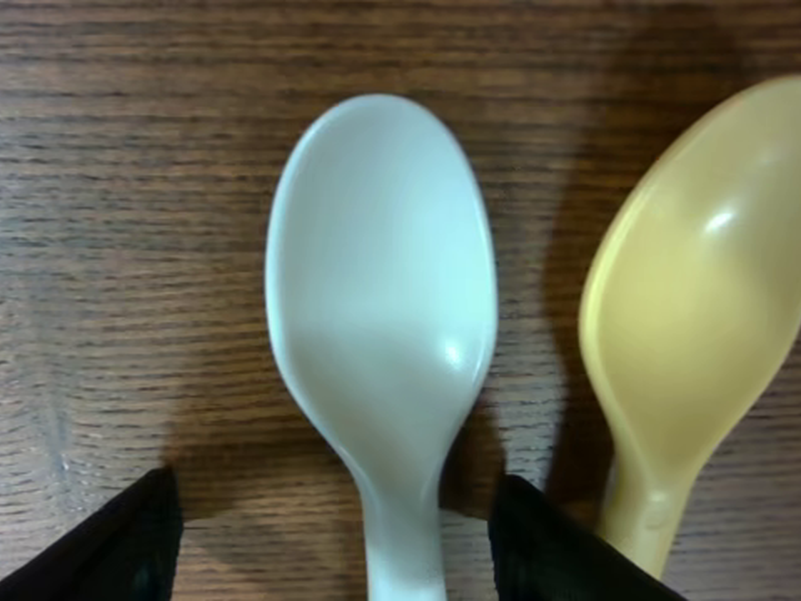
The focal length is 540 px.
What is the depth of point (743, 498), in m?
0.10
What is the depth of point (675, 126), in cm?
8.0
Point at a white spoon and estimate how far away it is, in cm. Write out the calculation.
Pixel: (381, 294)
Endpoints: (272, 348), (493, 348)
Apparent size = 493 - 272 = 221 px
True size ≈ 3.4 cm
Distance from the camera = focal length * true size / apparent size = 540 * 3.4 / 221 = 8.3 cm
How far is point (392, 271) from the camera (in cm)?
7.9
